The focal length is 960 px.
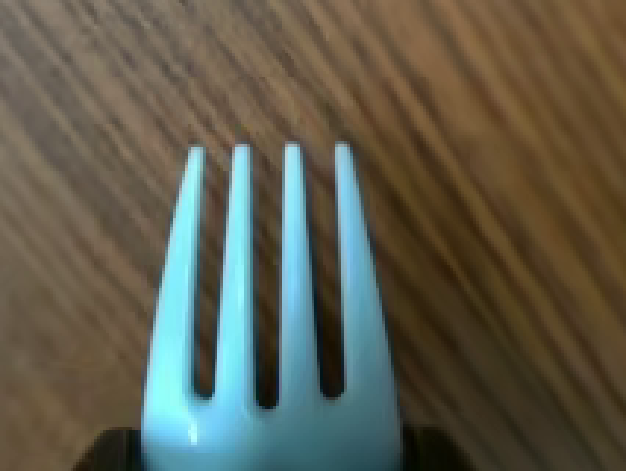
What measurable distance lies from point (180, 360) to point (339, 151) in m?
0.03

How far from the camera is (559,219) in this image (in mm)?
108

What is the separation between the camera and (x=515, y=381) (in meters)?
0.11

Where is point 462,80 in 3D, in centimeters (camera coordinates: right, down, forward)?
(1.7, -1.7, 10.5)

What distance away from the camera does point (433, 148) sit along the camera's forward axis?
0.11 meters

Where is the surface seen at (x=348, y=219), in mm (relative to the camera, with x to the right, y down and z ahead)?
(4, -2, 106)

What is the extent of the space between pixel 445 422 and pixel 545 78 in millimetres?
41

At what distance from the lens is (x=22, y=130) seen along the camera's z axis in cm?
10.6

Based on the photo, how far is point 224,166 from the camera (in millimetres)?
107

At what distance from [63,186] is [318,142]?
0.03 metres

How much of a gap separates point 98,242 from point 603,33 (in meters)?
0.06

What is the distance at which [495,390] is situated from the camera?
0.11m

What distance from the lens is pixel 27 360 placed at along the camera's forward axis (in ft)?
0.36

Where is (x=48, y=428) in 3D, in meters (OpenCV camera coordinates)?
(-0.031, 0.022, 0.112)

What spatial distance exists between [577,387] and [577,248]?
1.6cm

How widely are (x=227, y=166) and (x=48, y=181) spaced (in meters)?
0.02

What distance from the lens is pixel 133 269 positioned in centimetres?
10.9

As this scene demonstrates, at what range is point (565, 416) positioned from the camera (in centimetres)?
11.2
